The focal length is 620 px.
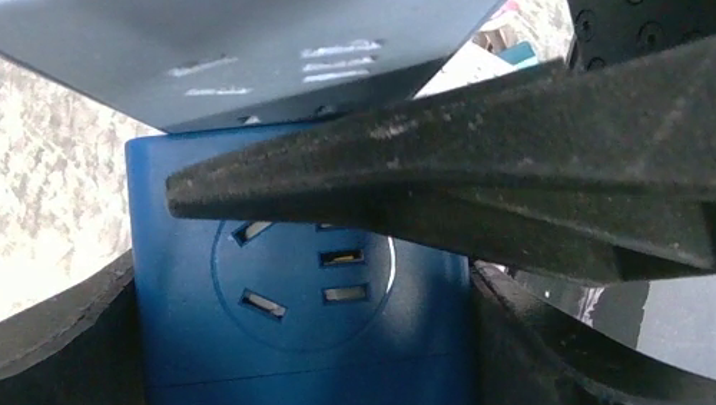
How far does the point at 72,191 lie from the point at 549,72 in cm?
33.2

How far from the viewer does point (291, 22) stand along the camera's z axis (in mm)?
61

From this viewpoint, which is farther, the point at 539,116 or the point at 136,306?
the point at 136,306

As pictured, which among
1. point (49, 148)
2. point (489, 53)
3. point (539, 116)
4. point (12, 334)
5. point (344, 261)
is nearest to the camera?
point (539, 116)

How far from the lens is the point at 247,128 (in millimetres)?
106

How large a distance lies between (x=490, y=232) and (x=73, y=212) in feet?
0.985

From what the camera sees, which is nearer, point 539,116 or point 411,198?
point 539,116

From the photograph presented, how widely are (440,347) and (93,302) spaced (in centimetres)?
5.9

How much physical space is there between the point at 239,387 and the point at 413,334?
3.1cm

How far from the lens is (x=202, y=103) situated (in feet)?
0.287

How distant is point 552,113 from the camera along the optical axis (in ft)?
0.206

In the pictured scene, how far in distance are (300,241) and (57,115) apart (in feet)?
0.952

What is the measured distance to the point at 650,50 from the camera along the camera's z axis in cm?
10.4

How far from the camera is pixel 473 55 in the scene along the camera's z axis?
1.471 ft

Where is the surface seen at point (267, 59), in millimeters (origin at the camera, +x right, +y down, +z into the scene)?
(-11, -17, 71)

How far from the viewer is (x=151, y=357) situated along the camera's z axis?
0.106 m

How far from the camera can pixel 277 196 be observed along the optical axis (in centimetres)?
8.0

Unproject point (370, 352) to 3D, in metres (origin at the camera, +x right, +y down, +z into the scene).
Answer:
(0.002, 0.026, 0.108)

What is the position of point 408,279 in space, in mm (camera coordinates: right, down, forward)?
(9, 13, 109)

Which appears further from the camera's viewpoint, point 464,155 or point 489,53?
point 489,53

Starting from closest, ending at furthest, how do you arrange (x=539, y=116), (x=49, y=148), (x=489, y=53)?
1. (x=539, y=116)
2. (x=49, y=148)
3. (x=489, y=53)

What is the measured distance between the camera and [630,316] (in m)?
0.472
